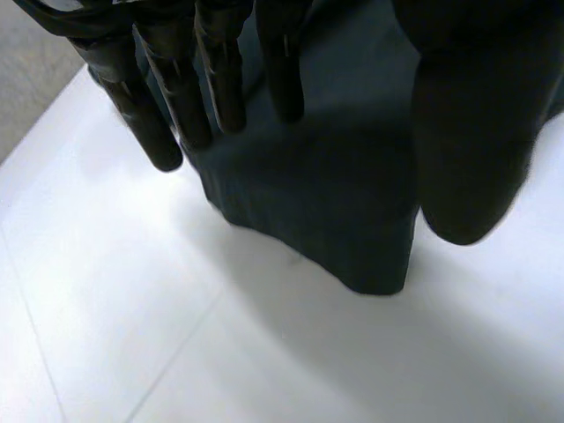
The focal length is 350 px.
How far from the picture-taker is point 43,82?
550mm

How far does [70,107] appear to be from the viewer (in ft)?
1.674

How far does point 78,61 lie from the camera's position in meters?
0.571

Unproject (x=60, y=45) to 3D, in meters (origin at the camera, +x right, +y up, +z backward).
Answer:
(-0.355, 0.270, -0.547)

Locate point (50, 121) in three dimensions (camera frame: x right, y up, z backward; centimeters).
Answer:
(-35.2, 14.1, -51.9)

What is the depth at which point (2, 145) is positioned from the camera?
54.6 centimetres

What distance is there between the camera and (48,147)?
0.481 metres

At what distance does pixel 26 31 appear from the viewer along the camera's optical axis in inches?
20.20

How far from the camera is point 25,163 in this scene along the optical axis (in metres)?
0.491

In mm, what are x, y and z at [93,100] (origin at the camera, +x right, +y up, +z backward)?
(-270, 163, -490)

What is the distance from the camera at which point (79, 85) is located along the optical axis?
539 mm

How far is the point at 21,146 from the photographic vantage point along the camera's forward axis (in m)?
0.522
